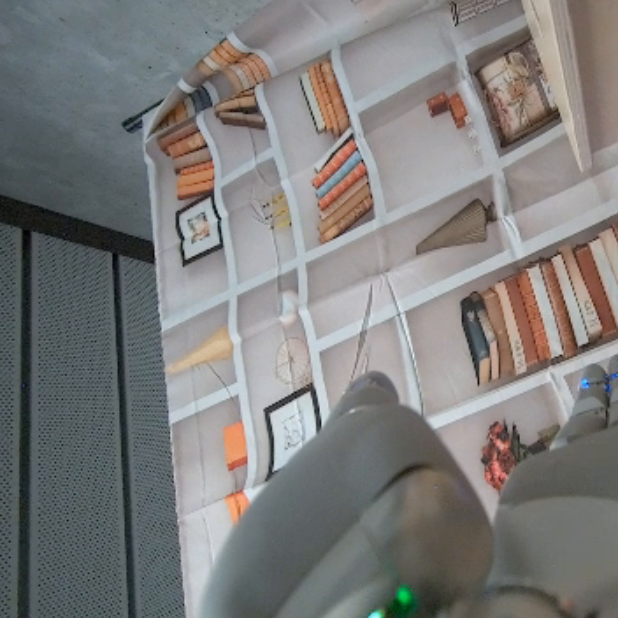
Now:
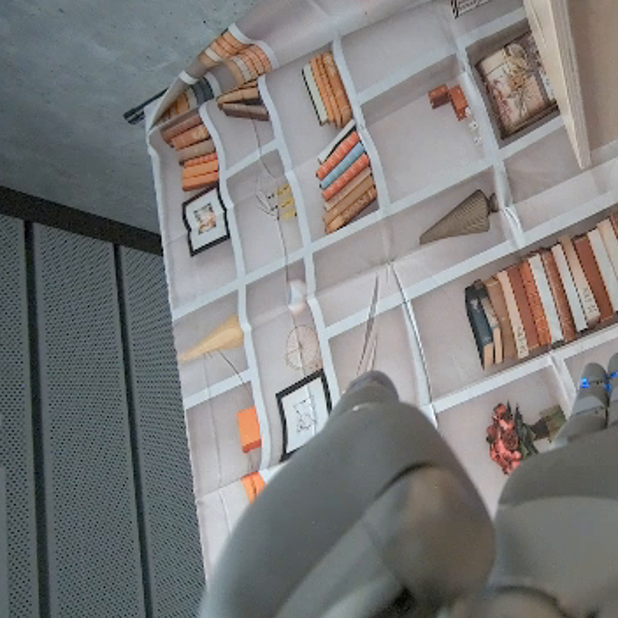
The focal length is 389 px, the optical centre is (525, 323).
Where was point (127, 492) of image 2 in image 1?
[115, 507]
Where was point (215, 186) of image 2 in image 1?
[209, 195]
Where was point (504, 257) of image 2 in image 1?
[503, 267]
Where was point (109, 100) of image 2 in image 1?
[109, 109]
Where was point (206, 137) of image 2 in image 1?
[202, 146]
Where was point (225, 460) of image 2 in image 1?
[209, 478]
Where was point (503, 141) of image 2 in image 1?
[502, 149]
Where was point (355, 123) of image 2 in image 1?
[352, 132]
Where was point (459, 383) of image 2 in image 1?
[453, 400]
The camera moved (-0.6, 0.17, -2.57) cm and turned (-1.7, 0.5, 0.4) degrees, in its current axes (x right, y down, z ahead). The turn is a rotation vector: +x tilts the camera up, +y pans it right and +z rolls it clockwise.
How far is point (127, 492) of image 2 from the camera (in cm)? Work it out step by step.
Match in image 1: (115, 507)
Lens distortion: small, but non-square pixels can throw off triangulation
Estimated depth ≈ 110.7 cm
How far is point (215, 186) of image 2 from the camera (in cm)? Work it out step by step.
Match in image 1: (209, 195)
Lens distortion: small, but non-square pixels can throw off triangulation
Estimated depth ≈ 73.4 cm
